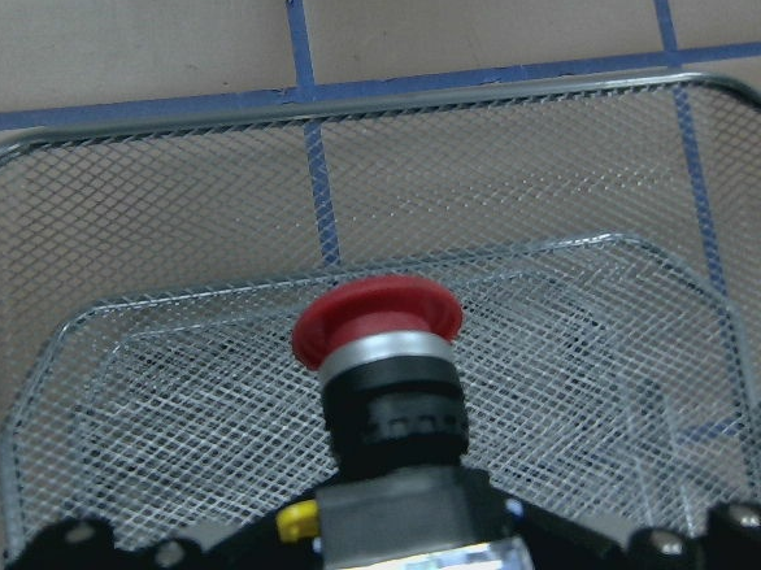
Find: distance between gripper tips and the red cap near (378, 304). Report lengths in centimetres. 4.6 centimetres
